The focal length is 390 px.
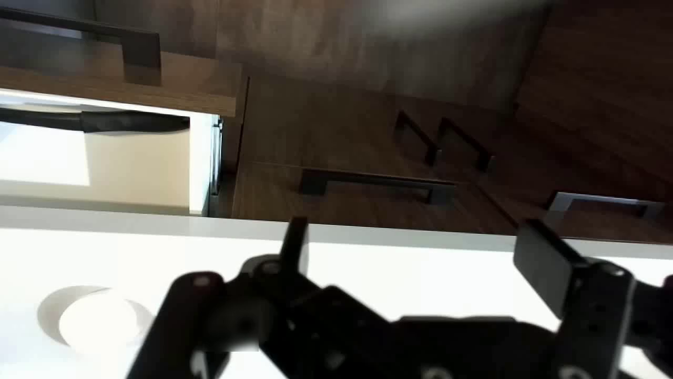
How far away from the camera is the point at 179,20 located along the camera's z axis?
3.505ft

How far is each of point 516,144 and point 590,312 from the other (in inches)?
38.75

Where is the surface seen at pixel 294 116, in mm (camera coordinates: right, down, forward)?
(-96, -161, 824)

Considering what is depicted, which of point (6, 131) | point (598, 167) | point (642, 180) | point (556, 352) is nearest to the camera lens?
point (556, 352)

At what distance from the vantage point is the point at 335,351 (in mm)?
84

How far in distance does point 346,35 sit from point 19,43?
903mm

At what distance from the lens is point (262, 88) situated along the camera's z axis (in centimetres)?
98.5

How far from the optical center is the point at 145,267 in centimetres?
38.8

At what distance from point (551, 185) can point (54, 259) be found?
795 millimetres

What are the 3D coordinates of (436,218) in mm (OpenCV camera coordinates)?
(134, 38, 533)

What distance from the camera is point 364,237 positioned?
0.44m

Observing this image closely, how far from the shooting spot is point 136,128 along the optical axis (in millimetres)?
417

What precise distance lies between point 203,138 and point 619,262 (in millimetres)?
538

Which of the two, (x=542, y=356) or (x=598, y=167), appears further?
(x=598, y=167)

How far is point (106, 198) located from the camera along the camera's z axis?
0.47m

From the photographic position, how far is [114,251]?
37.2cm

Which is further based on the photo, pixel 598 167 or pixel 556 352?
pixel 598 167

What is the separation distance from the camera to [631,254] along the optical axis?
0.52 meters

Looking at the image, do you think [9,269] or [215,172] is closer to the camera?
[9,269]

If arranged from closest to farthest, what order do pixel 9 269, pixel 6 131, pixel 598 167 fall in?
pixel 9 269 → pixel 6 131 → pixel 598 167

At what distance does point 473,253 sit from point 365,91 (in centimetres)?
83.6

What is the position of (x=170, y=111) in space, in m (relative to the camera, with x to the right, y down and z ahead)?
(-0.162, -0.076, 0.370)

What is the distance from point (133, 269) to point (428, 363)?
389 mm
